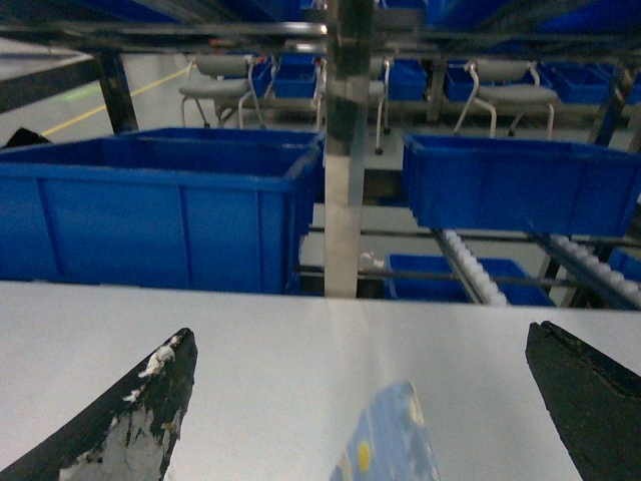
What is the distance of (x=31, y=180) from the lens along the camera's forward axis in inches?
20.39

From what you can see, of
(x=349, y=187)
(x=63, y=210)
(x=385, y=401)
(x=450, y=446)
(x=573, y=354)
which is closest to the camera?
(x=573, y=354)

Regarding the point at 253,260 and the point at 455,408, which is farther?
the point at 253,260

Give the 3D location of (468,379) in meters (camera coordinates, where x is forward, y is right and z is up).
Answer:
(0.384, 0.133, -0.124)

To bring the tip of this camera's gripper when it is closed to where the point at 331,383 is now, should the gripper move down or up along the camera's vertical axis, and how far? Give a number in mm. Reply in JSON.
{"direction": "down", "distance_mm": 104}

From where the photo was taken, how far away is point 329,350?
41.5 cm

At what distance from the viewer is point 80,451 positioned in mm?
63

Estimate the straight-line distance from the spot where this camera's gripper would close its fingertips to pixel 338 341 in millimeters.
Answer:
334

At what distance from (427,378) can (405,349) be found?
0.040 m

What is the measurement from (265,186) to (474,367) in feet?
1.004

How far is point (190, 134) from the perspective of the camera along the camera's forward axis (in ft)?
3.806

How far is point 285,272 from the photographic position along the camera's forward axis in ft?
1.846

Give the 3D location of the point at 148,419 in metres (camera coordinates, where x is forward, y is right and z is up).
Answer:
(0.077, -0.034, -0.033)

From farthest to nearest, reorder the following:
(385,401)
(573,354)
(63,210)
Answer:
1. (63,210)
2. (385,401)
3. (573,354)

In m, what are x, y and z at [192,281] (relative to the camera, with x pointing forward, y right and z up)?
(0.559, -0.188, -0.044)

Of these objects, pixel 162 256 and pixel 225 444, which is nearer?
pixel 225 444

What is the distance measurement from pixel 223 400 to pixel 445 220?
0.664m

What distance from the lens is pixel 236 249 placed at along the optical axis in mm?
535

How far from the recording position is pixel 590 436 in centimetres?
8.2

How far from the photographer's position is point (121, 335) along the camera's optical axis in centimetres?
43.1

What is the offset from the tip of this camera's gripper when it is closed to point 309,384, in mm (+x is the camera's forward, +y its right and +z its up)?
(278, -26, -104)

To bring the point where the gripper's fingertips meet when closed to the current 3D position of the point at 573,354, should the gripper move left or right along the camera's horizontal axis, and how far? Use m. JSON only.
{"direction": "right", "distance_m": 0.044}

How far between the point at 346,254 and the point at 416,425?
0.292 meters

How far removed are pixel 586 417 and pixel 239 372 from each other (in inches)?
13.68

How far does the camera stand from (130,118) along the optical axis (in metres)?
1.142

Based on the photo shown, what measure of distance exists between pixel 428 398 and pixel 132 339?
1.007 feet

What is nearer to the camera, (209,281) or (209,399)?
(209,399)
